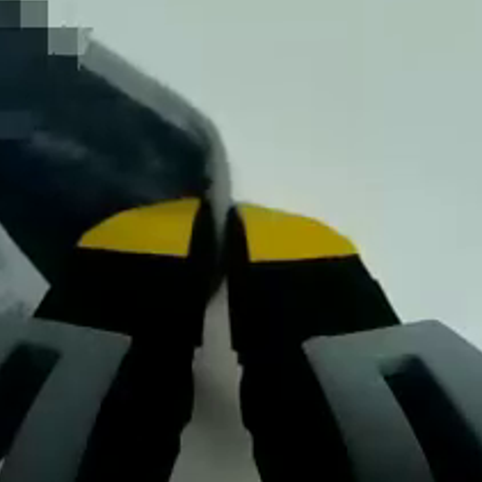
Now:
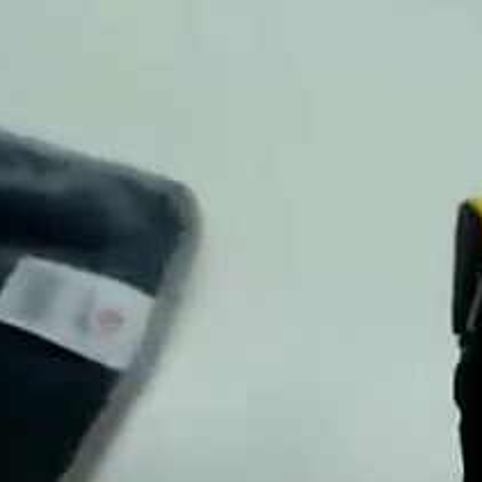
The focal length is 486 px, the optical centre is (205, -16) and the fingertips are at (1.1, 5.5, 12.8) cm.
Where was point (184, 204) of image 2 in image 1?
[210, 163]
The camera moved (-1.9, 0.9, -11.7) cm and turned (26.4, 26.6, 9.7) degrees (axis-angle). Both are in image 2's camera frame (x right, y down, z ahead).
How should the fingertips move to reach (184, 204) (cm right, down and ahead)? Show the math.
Match in image 1: (210, 163)
Lens distortion: large, but it mostly cancels out here
Without the rotation = (210, 163) rotated by (-26.4, -26.6, -9.7) degrees = (-8, 569)
Shift in y = 569 - 204 = 365 px
Pixels from centre = 569 - (-16) = 585 px
Depth = (focal length · move down - pixels from centre · move ahead) / shift = (486 · 0.9 - 585 · (-11.7)) / 365 = (437.4 - (-6844.5)) / 365 = 7281.9 / 365 = 20.0 cm
Right of the camera ≈ -0.9 cm
Down from the camera ≈ 9.7 cm
From the fingertips = (right, down, depth) - fingertips = (-0.9, 9.7, 20.0) - (1.1, 5.5, 12.8) = (-2.0, 4.2, 7.2) cm
Between the fingers? no
